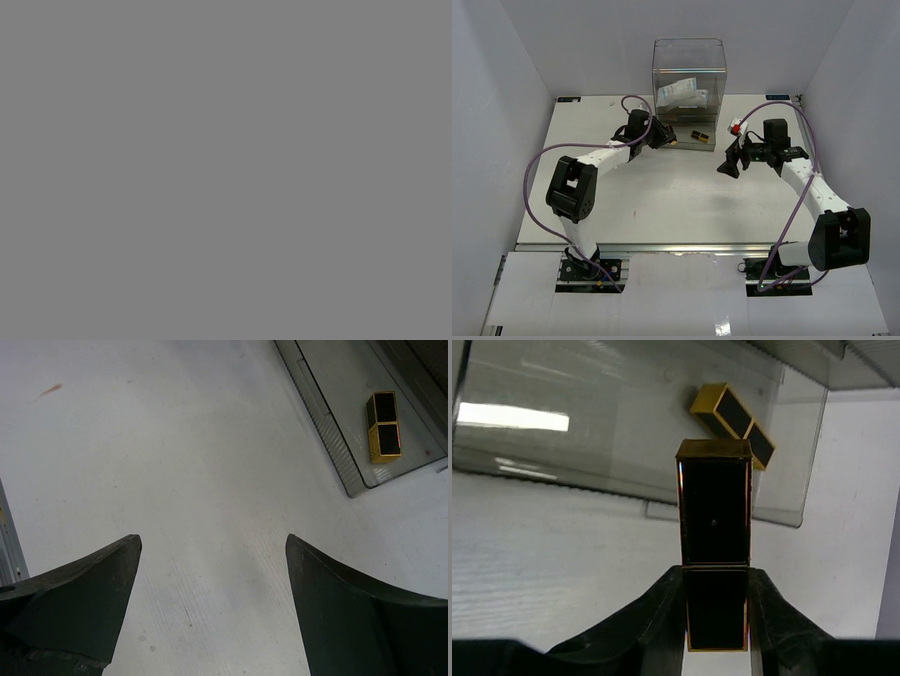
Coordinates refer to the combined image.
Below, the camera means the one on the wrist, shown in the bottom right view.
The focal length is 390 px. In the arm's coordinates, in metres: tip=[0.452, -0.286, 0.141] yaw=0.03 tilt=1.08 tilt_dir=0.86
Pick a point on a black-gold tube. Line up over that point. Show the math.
Black-gold tube: pixel (712, 508)
Where the gripper would land: (566, 540)
Offset right in the image ≈ -0.016 m (as if seen from straight overhead; perspective puts the point's pixel right of the landing spot)
Offset up in the image ≈ 0.028 m
Image right, in the arm's axes = (cos(yaw), sin(yaw)) = (cos(0.03), sin(0.03)) = (1.000, 0.030)
Image up, in the arm's axes = (-sin(yaw), cos(yaw)) = (-0.030, 1.000)
Move = offset right × image right + offset up × image up = -0.016 × (1.000, 0.030) + 0.028 × (-0.030, 1.000) = (-0.017, 0.028) m
New position = tip + move = (0.452, -0.286) + (-0.017, 0.028) = (0.435, -0.258) m
Length of the move = √((-0.017)² + 0.028²) = 0.033 m
Lined up before the move (within 0.02 m)? 0.033 ≥ 0.02, so no
